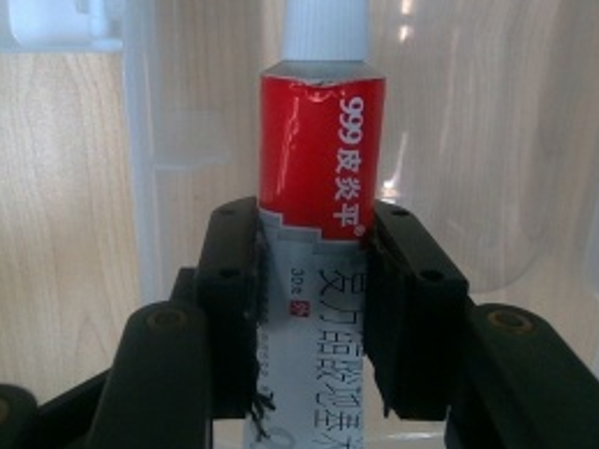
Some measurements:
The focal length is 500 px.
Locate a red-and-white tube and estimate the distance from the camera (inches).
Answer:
(x=320, y=174), 3.4in
